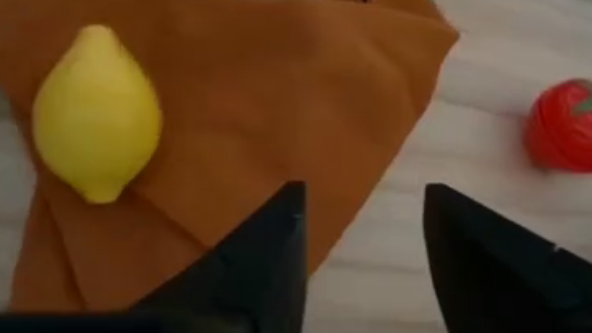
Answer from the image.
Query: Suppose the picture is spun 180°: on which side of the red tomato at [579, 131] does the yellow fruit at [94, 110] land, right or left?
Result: right
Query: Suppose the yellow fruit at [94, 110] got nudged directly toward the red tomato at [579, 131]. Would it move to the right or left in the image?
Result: right
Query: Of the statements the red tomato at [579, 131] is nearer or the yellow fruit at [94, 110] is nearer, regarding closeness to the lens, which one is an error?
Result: the red tomato is nearer
